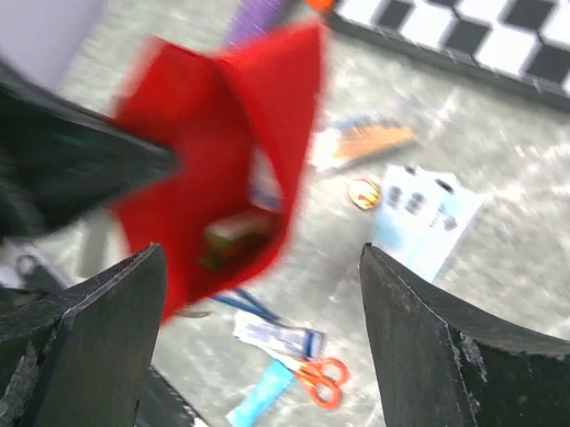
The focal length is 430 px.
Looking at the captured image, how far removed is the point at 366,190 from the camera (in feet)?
1.316

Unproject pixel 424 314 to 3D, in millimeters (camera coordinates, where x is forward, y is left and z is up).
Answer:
(87, -28, -20)

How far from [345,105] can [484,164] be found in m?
0.141

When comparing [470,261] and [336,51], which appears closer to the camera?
[470,261]

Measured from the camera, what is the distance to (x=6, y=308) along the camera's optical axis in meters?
0.411

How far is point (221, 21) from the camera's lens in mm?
513

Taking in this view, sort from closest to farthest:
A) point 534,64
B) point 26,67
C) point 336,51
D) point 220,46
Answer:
1. point 534,64
2. point 336,51
3. point 220,46
4. point 26,67

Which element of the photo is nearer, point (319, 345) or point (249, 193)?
point (249, 193)

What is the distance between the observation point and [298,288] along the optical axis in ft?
1.345

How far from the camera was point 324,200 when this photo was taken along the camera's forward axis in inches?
16.39

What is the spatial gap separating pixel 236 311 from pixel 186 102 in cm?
27.3

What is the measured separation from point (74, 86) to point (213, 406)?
47.0 cm

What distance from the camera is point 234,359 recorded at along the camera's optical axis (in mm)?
422

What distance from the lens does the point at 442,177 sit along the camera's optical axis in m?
0.375

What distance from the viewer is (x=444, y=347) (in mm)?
73

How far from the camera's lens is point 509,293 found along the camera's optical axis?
340 millimetres

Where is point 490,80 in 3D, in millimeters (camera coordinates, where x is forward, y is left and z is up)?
(357, -171, 111)

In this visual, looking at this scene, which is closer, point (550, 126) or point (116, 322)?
point (116, 322)

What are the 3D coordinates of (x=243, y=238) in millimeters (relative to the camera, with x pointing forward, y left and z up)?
(258, 25, -15)

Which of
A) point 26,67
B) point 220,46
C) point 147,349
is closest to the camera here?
point 147,349

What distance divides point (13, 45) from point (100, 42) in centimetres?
11.2

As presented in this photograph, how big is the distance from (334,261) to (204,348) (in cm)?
16.0

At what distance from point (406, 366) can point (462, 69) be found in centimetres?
34.0
